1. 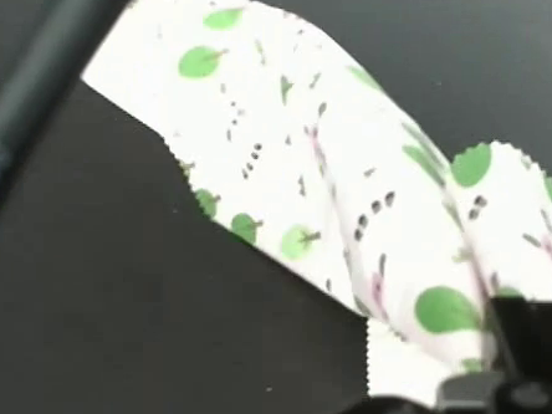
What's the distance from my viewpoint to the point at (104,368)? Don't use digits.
Thirty-nine centimetres
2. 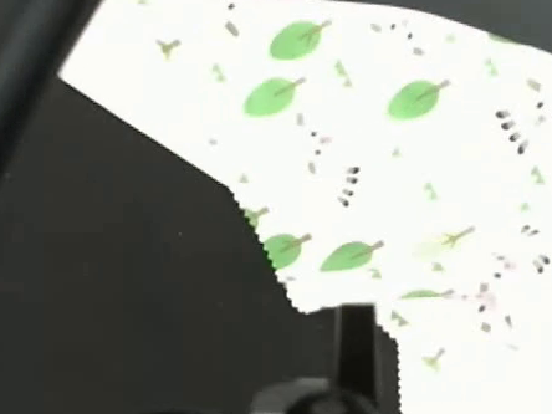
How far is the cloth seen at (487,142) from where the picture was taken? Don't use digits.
Thirty-two centimetres
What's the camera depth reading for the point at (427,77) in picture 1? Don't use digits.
Thirty-six centimetres
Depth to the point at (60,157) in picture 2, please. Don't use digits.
Thirty-four centimetres
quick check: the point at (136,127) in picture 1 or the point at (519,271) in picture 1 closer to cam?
The point at (519,271) in picture 1
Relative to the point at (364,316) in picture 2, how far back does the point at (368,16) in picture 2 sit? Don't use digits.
Seventeen centimetres
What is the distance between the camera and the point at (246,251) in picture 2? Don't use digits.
Thirty-four centimetres
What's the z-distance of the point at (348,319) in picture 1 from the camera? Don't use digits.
Thirty-seven centimetres
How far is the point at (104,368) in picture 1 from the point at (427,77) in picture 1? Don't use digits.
Eighteen centimetres
